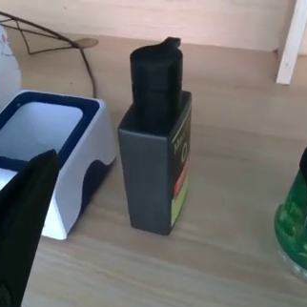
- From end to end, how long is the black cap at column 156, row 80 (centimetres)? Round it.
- 5 centimetres
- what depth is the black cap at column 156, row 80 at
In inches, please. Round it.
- 7 inches
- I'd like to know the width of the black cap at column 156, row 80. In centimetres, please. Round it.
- 3 centimetres
